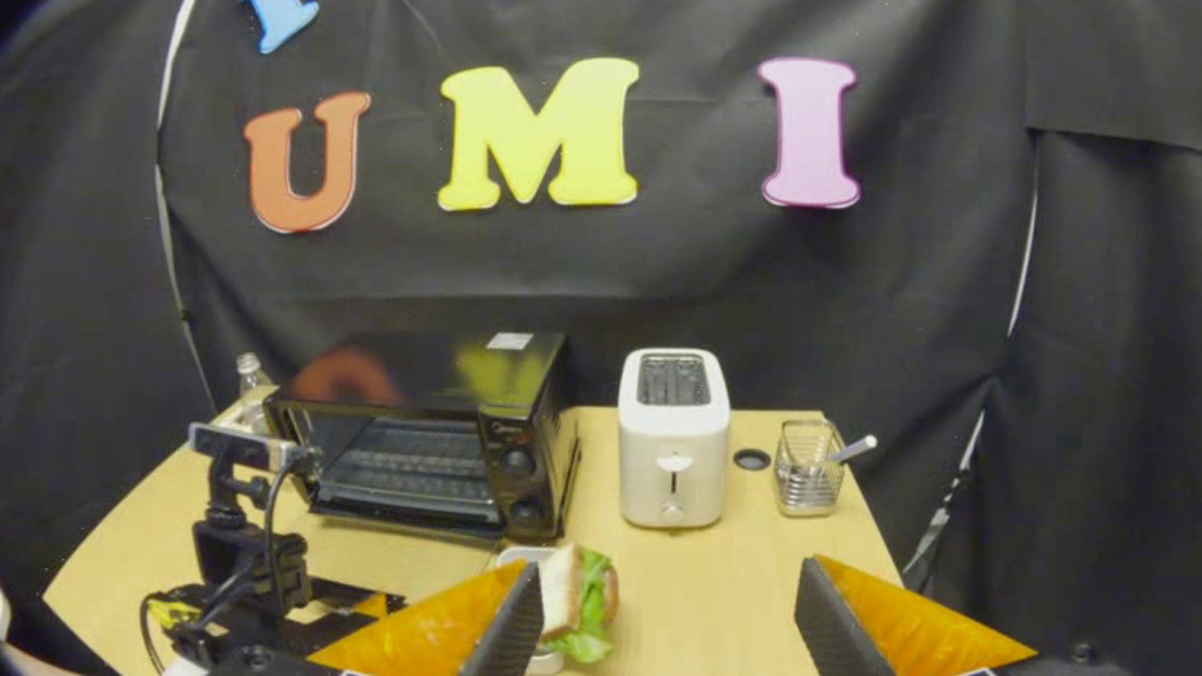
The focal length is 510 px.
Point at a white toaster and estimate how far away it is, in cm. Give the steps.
Pixel: (676, 395)
Opposite edges: (620, 437), (728, 437)
Span in pixels = 728 - 620 = 108 px
True span ≈ 10.7 cm
Depth = focal length * true span / span in pixels = 510 * 10.7 / 108 = 50.5 cm
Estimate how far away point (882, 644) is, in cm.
8.9
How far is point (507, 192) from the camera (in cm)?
80.7
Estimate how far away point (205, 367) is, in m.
0.95
